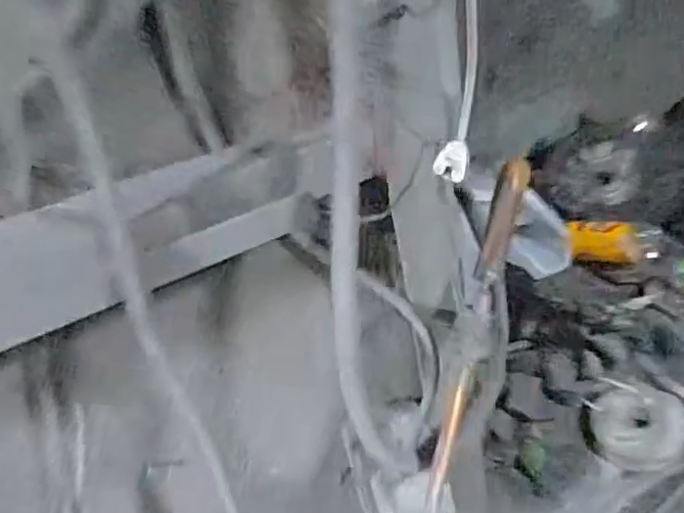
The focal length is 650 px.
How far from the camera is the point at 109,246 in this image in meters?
0.366

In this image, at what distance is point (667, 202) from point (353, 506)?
1.889 feet

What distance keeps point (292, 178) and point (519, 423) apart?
0.531m

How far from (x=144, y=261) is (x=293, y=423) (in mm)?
256

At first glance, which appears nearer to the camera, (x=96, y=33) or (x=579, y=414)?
(x=96, y=33)

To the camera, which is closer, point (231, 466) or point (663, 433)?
point (231, 466)

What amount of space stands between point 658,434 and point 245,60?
66.6cm

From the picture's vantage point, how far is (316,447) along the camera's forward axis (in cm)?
59.8

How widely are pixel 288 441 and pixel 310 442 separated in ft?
0.064

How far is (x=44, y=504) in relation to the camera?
535mm

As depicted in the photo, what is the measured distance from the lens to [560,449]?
0.786 m

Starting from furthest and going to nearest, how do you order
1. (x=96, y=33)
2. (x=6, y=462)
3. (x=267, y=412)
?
(x=267, y=412), (x=6, y=462), (x=96, y=33)

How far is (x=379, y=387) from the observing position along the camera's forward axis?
613 mm

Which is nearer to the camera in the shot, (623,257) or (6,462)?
(6,462)

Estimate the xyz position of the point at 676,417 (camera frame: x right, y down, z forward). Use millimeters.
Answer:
(412, 201, 762)

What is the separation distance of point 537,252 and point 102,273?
535 millimetres

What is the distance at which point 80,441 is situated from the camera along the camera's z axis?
1.631 ft

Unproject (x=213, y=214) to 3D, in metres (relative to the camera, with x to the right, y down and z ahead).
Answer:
(-0.074, -0.026, 0.408)

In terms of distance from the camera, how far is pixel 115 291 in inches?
14.66

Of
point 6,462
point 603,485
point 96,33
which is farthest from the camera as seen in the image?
point 603,485

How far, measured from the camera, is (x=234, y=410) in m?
0.552

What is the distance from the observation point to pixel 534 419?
0.798m

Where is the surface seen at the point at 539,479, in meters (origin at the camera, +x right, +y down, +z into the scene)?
(0.234, 0.265, 0.761)
